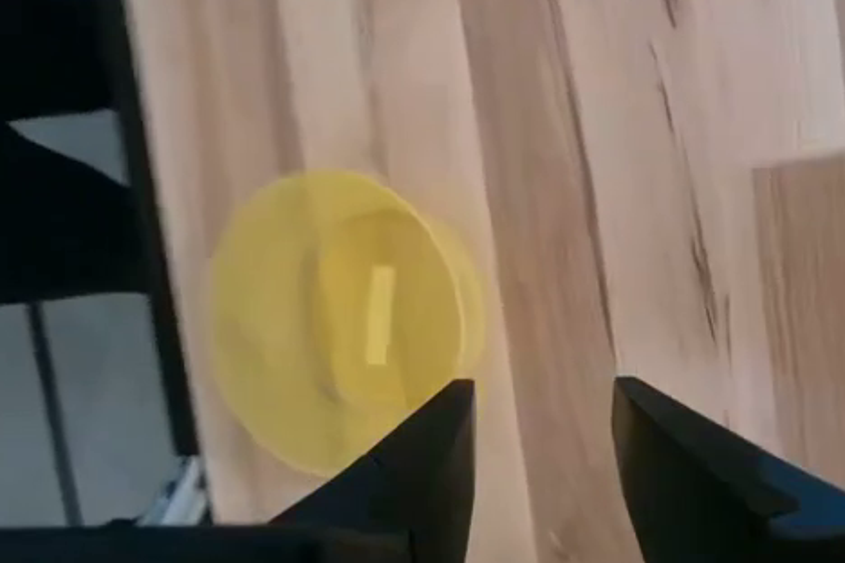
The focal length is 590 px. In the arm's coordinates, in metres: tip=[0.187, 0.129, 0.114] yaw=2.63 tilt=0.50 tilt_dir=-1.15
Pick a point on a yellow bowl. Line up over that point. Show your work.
Yellow bowl: pixel (340, 320)
Where the gripper would land: (653, 330)
Gap right in the image ≈ -0.142 m
Gap up in the image ≈ -0.002 m
Image right, in the arm's axes = (cos(yaw), sin(yaw)) = (cos(2.63), sin(2.63)) = (-0.872, 0.490)
Image up, in the arm's axes = (-sin(yaw), cos(yaw)) = (-0.490, -0.872)
Move = gap right * image right + gap up * image up = -0.142 * (-0.872, 0.490) + (-0.002) * (-0.490, -0.872) = (0.125, -0.068) m
Target = tip + move = (0.187, 0.129) + (0.125, -0.068) = (0.312, 0.061) m
Length of the move = sqrt(0.125^2 + (-0.068)^2) = 0.142 m
Lined up to begin with (within 0.02 m)? 0.142 >= 0.02, so no
